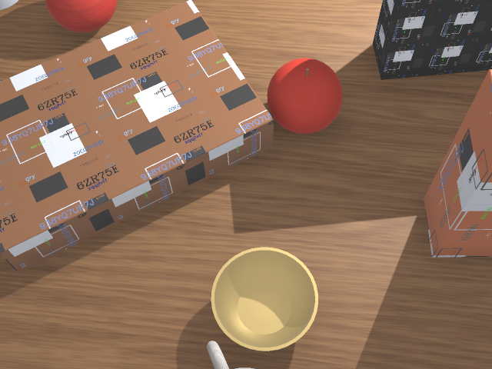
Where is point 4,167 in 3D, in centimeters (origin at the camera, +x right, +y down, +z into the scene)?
(-24.3, -1.7, 66.9)

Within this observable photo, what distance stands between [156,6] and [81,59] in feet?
0.504

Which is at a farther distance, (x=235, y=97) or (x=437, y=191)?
(x=235, y=97)

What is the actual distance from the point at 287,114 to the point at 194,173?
0.116 metres

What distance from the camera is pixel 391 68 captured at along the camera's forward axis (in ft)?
2.489

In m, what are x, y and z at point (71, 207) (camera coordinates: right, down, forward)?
(-0.170, 0.023, 0.647)

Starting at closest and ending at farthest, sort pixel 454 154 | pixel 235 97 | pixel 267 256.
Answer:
1. pixel 454 154
2. pixel 267 256
3. pixel 235 97

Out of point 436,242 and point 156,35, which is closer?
point 436,242

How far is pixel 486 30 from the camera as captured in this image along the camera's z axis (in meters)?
0.715

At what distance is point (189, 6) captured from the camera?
2.496 feet

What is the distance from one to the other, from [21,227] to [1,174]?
64 mm

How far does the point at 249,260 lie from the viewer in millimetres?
653

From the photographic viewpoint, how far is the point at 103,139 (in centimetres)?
68.2

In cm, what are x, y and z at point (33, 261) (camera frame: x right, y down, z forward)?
(-21.5, 7.8, 67.3)

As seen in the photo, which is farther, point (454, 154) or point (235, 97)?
point (235, 97)

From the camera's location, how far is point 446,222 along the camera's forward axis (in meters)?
0.625

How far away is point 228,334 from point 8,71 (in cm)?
42.4

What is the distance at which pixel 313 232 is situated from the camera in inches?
27.24

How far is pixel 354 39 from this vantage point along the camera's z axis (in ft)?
2.646

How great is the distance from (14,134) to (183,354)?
284 mm

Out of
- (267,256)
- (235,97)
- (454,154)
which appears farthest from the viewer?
(235,97)

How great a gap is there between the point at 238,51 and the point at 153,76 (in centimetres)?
13.2

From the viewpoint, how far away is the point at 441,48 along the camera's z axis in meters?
0.735
